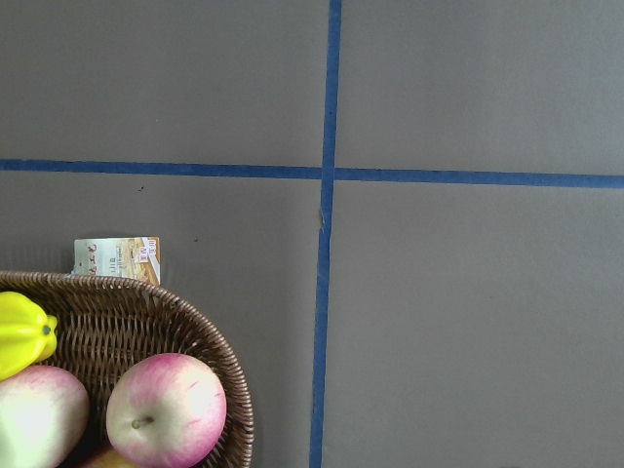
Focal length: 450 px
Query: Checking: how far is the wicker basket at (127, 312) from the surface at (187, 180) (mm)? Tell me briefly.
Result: They're about 121 millimeters apart.
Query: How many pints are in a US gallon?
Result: Eight pints
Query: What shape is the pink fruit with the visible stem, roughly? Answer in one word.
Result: Round
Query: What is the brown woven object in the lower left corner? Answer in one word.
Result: Basket
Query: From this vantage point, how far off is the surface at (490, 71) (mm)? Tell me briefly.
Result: Looks like 361 millimeters.
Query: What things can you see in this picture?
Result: There is a woven container holding pink and yellow fruit, a small printed packet or card beside it, and blue lines crossing a grey surface.
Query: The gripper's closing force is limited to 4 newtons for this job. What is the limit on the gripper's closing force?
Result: The closing force is limited to 4 newtons.
